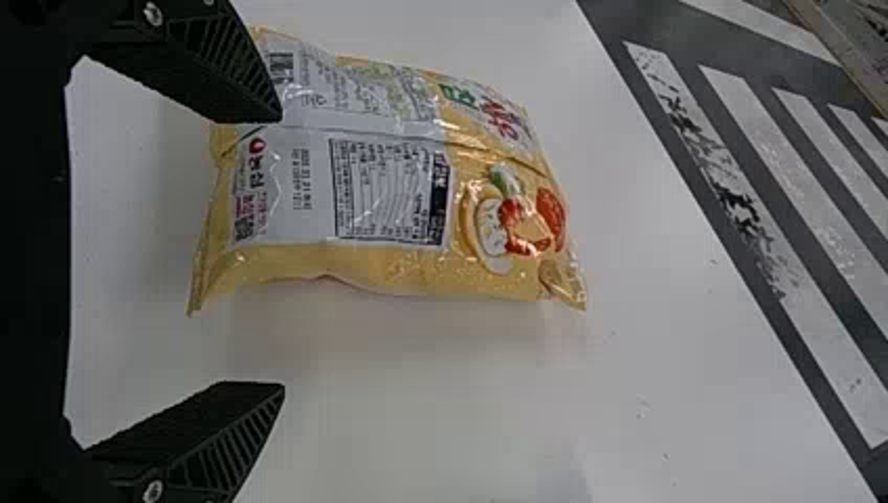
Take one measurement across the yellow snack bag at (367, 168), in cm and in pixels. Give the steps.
True size ≈ 20.2 cm
Opposite edges: (219, 170), (548, 167)
Size in the image = √((548 - 219)² + (170 - 167)²) = 329 px
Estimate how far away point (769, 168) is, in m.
2.65
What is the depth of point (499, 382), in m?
0.28
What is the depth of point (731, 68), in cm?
329.6
